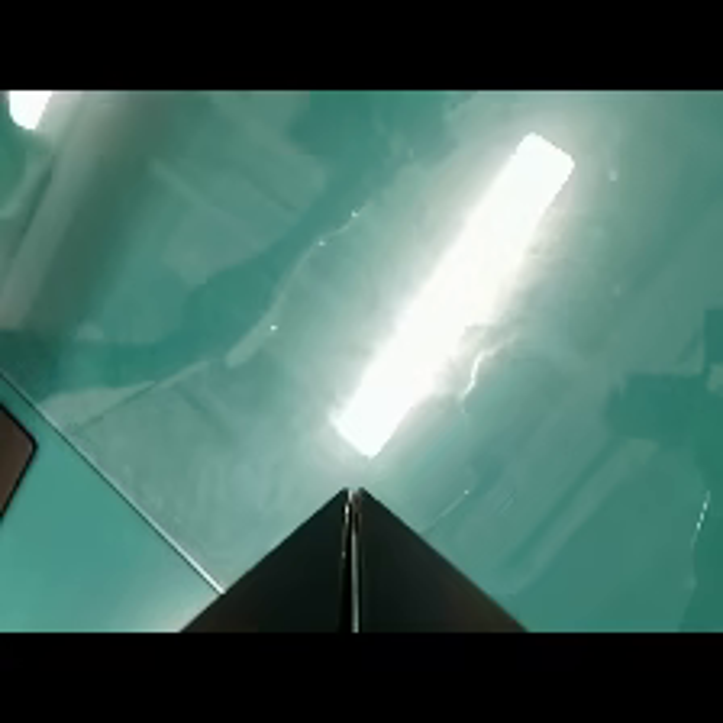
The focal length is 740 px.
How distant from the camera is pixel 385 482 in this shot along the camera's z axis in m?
0.463

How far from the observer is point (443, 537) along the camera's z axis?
1.475 ft

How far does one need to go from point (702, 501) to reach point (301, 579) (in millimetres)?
334

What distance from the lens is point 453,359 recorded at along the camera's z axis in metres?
0.435

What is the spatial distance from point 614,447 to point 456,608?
321 mm

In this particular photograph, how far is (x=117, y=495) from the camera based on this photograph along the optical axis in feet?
1.843

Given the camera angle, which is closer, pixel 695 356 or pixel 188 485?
pixel 695 356

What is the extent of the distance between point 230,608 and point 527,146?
36.3cm

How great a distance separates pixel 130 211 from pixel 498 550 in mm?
342

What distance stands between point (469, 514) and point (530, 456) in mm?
51

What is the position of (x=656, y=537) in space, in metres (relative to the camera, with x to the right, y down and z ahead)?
(0.183, 0.072, 0.396)

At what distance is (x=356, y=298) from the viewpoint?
18.05 inches

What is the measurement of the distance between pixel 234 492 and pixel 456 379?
178 millimetres

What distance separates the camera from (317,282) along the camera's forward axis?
0.469m

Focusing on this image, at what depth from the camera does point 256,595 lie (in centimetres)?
11.5

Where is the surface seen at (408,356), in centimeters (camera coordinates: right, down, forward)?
(5.7, -2.7, 44.7)

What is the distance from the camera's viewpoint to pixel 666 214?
37.8cm

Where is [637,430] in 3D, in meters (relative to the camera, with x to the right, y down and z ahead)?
(0.172, 0.016, 0.395)

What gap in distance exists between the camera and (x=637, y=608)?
1.324 feet
